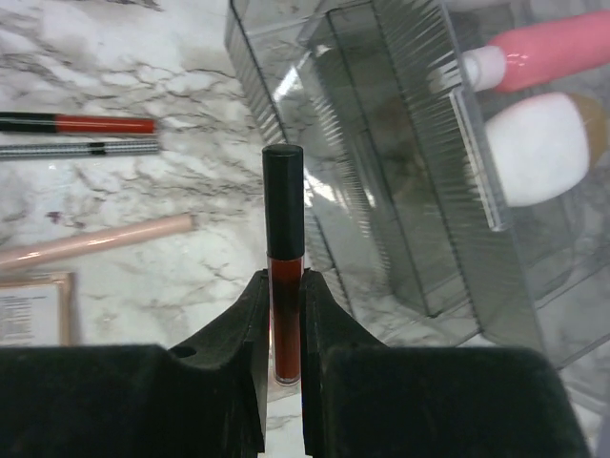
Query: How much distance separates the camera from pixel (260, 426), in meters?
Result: Depth: 0.089 m.
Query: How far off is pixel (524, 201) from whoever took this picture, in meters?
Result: Roughly 0.216 m.
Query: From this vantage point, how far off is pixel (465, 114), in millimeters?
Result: Pixel (465, 114) sits about 171 mm away.
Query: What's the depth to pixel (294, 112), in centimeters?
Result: Around 30.9 cm.
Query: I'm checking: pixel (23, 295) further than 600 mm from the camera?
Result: No.
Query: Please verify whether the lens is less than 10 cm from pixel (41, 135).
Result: No.
